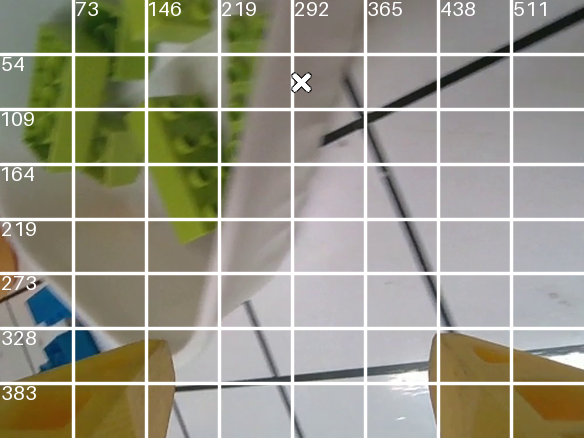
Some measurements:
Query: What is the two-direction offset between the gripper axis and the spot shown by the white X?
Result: right 0.002 meters, up 0.039 meters
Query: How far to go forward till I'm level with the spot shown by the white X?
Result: roughly 0.077 meters
